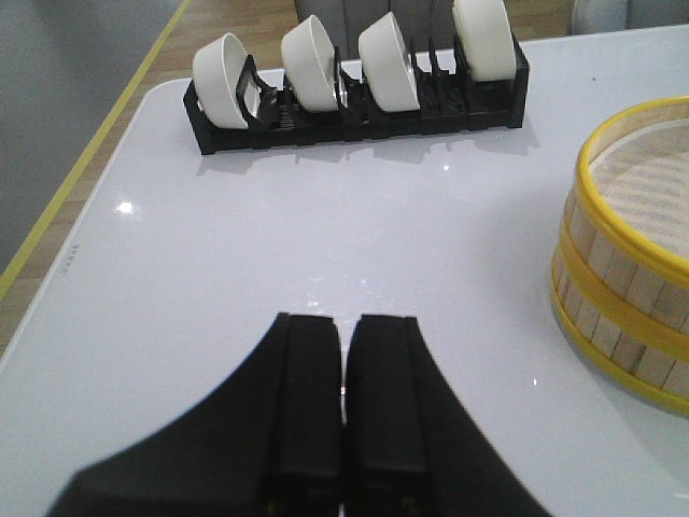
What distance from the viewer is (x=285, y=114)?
0.69 meters

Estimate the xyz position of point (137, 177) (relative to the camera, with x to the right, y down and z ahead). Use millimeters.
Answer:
(-257, -71, 656)

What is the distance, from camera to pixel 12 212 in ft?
5.96

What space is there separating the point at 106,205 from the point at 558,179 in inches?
20.16

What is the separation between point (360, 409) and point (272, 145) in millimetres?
606

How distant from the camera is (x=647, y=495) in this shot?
1.103ft

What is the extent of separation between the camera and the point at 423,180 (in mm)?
592

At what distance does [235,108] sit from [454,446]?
601 mm

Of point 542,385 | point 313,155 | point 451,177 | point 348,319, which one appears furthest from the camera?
point 313,155

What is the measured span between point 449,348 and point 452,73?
0.46m

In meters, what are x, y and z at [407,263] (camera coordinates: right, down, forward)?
(0.059, 0.027, 0.503)

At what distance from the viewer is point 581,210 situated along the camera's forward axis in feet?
1.21

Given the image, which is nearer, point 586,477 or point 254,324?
point 586,477

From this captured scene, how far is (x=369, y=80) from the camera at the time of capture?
0.61 m

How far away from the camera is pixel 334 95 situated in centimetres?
63.7

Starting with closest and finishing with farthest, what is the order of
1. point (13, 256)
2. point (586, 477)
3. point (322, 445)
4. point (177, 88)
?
point (322, 445), point (586, 477), point (177, 88), point (13, 256)

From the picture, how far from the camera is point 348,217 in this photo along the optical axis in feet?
1.84

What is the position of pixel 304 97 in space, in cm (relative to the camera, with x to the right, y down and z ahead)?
(-5.0, -16.5, 63.7)

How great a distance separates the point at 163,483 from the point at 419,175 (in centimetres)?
55.5

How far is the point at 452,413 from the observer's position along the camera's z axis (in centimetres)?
8.6

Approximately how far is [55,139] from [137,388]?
197.3 centimetres

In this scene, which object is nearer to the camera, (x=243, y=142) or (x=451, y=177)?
(x=451, y=177)

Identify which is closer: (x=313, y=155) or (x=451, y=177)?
(x=451, y=177)
